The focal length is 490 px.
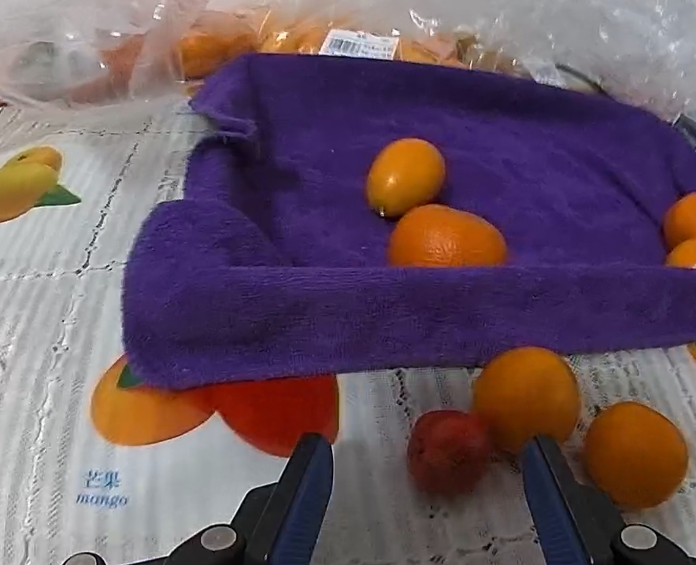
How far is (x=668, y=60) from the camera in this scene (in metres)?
0.404

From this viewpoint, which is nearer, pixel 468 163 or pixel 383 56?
pixel 468 163

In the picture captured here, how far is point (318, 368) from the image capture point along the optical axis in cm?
15.3

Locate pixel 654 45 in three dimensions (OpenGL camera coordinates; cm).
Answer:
(31.4, 26.8, -39.9)

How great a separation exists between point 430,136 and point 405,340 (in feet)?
0.577

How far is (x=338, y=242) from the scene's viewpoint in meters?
0.201

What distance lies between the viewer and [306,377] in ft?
0.508

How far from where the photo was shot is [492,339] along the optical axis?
157 mm

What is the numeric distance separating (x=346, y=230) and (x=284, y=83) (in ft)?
0.416

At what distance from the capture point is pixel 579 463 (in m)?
0.139

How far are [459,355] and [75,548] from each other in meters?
0.137

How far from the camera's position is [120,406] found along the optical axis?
0.140m

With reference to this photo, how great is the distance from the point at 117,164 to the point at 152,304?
0.476ft

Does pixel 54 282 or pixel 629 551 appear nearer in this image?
pixel 629 551

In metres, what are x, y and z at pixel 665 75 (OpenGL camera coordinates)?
(0.328, 0.234, -0.404)

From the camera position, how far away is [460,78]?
1.000ft

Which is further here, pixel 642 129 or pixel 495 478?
pixel 642 129

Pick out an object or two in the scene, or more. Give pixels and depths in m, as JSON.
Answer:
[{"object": "red fruit", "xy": [448, 452], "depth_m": 0.121}, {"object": "purple towel-lined tray", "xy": [356, 312], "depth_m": 0.143}]
